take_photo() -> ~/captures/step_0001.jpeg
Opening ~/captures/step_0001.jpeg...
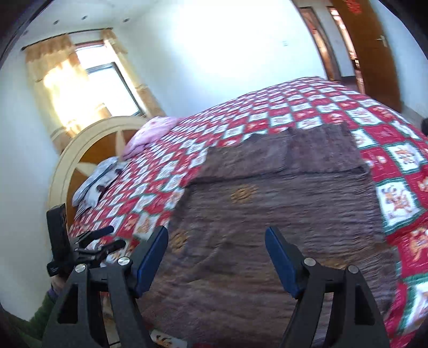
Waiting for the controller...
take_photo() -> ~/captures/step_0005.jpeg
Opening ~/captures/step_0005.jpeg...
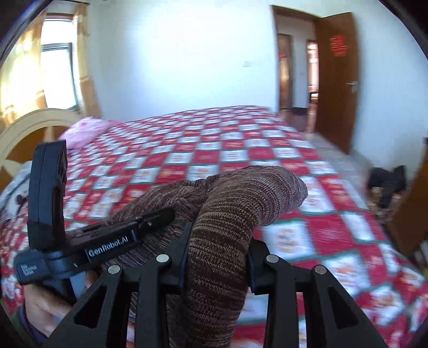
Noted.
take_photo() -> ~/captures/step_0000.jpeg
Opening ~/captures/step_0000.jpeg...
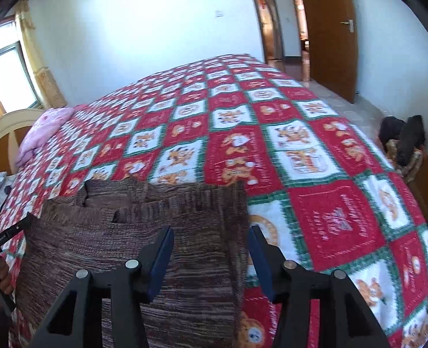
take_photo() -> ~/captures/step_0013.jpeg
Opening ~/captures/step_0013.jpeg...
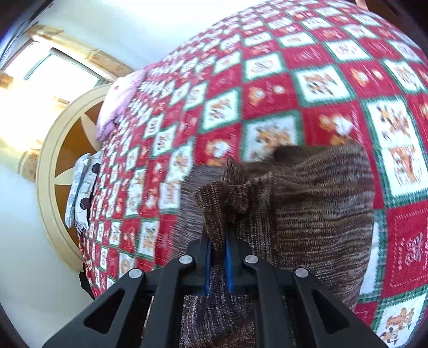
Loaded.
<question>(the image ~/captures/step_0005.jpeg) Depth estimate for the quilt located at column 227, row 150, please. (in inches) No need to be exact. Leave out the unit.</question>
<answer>23</answer>
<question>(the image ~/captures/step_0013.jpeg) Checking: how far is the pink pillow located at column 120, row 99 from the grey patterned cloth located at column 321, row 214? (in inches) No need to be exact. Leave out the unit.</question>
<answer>51</answer>
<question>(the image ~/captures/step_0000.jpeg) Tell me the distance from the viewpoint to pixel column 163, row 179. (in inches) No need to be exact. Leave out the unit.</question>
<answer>10</answer>
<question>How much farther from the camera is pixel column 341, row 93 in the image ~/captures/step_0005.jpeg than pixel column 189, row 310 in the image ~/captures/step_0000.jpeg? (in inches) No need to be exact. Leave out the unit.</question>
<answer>52</answer>
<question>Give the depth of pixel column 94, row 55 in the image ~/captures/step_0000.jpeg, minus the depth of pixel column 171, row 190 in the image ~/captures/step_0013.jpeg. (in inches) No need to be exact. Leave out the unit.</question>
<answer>44</answer>
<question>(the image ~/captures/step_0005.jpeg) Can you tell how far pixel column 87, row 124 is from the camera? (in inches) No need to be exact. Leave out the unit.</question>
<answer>44</answer>
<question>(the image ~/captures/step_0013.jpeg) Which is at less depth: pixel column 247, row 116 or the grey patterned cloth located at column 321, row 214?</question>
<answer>grey patterned cloth located at column 321, row 214</answer>
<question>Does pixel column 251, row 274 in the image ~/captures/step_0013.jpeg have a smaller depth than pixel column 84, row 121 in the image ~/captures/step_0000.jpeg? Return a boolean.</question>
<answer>True</answer>
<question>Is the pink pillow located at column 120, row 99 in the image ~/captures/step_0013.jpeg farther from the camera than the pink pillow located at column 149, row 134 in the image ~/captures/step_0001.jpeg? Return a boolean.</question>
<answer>False</answer>
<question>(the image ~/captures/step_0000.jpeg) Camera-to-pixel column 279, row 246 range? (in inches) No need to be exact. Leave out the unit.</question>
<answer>6</answer>
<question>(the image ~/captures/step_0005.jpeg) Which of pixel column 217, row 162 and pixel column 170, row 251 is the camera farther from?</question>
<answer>pixel column 217, row 162</answer>
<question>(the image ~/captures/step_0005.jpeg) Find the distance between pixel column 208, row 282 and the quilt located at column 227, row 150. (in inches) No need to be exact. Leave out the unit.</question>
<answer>21</answer>
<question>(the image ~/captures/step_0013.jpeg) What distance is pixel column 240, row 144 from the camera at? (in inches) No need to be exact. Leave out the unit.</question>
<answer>10</answer>
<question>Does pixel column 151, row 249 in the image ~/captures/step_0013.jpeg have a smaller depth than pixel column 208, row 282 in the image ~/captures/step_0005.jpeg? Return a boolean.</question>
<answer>False</answer>
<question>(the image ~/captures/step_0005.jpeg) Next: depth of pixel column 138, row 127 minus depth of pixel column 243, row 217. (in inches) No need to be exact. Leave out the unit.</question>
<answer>39</answer>
